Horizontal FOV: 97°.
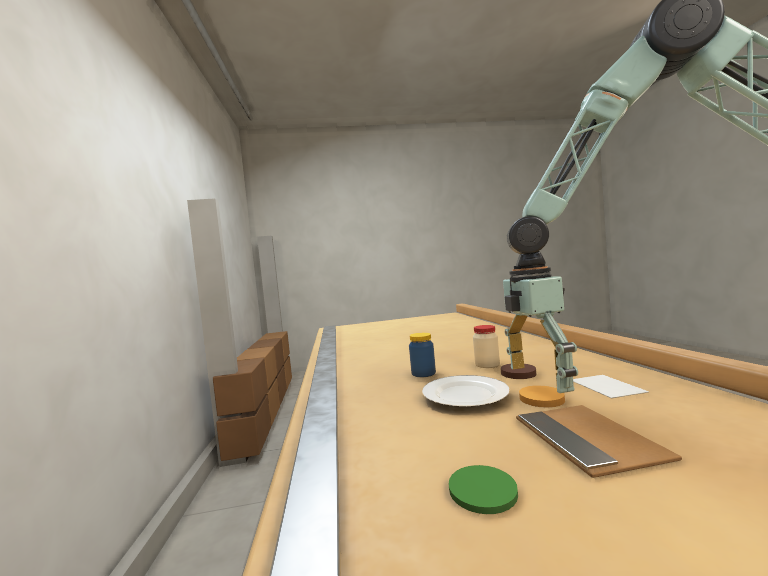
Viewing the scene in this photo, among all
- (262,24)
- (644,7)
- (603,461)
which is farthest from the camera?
(644,7)

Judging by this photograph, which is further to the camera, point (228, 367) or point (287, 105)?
point (287, 105)

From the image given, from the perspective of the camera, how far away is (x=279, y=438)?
2711mm

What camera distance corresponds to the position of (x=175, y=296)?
2234 mm

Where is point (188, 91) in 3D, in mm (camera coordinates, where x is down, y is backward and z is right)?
(-1638, -2827, -1630)

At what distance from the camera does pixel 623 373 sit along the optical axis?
3.082 ft

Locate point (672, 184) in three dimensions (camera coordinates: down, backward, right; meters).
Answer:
(-1.272, -4.168, 3.546)

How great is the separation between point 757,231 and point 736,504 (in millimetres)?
4486

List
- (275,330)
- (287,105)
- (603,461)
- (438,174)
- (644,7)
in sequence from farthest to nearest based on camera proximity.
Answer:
(438,174)
(275,330)
(287,105)
(644,7)
(603,461)

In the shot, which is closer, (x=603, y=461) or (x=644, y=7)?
(x=603, y=461)

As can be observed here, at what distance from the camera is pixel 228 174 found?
3758mm

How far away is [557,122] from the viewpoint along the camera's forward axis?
5.083 m

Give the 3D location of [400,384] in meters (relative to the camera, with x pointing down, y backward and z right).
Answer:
(0.291, -1.024, 0.050)

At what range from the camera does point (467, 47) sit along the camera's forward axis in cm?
320.4

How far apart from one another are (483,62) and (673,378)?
143.41 inches

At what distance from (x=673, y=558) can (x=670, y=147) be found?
5.336 metres

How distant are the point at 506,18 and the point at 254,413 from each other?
374.7 centimetres

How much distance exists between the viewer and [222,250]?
2345mm

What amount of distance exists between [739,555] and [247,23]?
3.593 meters

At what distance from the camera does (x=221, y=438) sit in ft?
7.587

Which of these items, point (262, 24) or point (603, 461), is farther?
point (262, 24)

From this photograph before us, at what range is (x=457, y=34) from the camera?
3.010 m

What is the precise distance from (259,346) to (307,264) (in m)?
1.608
